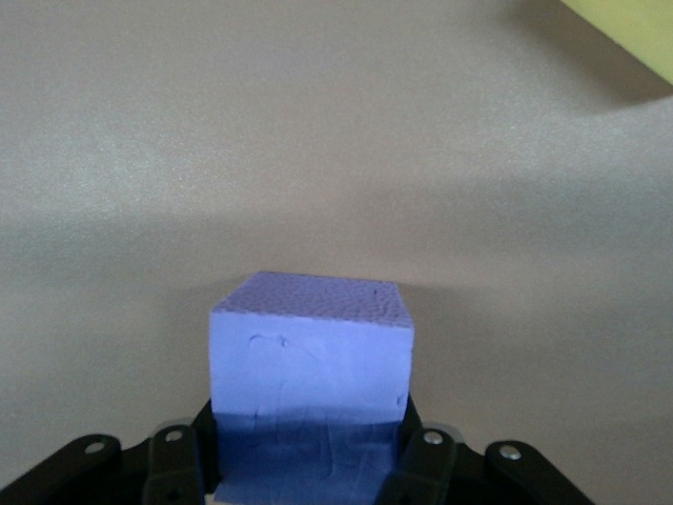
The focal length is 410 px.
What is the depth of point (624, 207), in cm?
16.3
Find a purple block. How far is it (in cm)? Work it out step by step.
Location: (311, 351)
Endpoints: (211, 388), (408, 388)
Size in the image = 408 - 211 = 197 px
Real size: about 5.5 cm
Distance from the camera = focal length * real size / size in the image = 410 * 5.5 / 197 = 11.4 cm
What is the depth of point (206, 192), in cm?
16.7
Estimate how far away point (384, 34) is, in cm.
15.5
